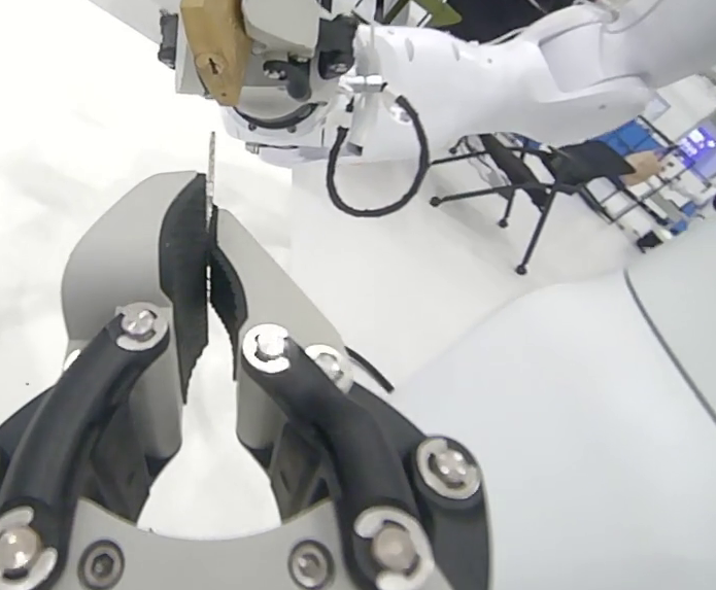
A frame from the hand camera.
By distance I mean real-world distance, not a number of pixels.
* **direct distance the spot at (575, 238)–the spot at (607, 216):** 110cm
* **the spot at (2, 228) vs the spot at (69, 110) farther:** The spot at (69, 110)
* **depth to the spot at (666, 29):** 37cm
* **range to the spot at (450, 354):** 38cm
* **the spot at (575, 238) distance from viewpoint:** 447cm
* **distance camera to the spot at (116, 76):** 46cm
* **camera depth of the spot at (607, 216):** 532cm
